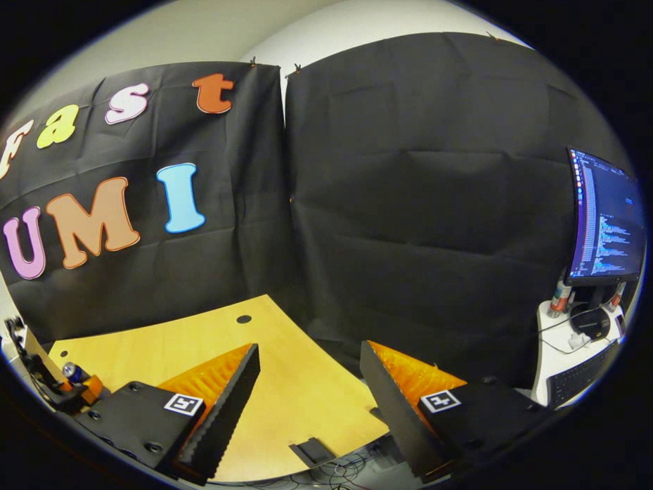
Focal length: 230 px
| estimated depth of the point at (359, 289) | 987 mm |
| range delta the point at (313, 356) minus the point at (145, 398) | 519 mm |
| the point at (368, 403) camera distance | 389 mm |
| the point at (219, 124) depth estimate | 827 mm |
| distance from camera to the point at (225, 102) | 820 mm |
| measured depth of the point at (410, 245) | 798 mm |
